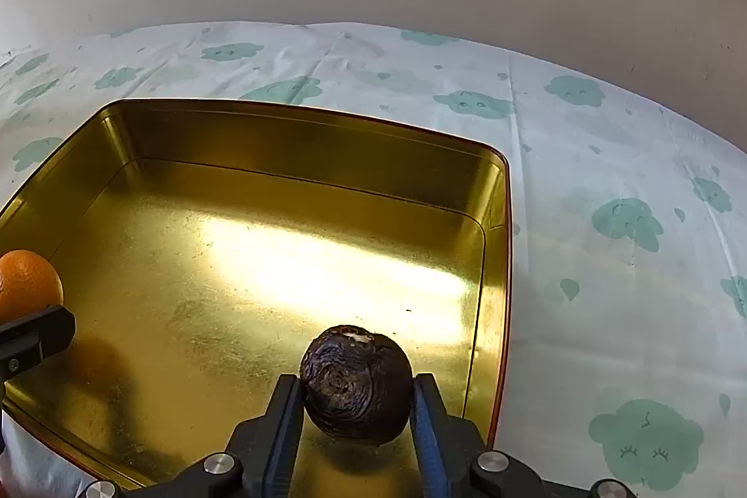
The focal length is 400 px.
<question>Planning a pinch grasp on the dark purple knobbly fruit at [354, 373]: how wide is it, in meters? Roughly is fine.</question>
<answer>About 0.03 meters across.</answer>
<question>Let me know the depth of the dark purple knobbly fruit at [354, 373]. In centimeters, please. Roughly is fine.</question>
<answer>Roughly 11 centimeters from the viewpoint.</answer>
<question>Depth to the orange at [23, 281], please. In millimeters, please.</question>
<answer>Roughly 121 millimeters from the viewpoint.</answer>
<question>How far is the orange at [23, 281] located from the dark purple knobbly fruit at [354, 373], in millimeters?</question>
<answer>I'd say 136 millimeters.</answer>
